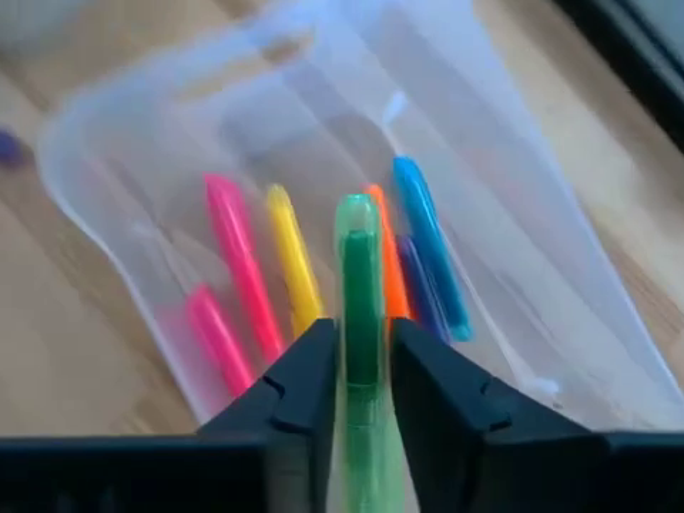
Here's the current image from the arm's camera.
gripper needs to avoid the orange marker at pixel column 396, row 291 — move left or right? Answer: Left
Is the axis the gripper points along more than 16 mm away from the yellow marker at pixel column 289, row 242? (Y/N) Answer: Y
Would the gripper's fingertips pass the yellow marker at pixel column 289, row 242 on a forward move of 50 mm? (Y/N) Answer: N
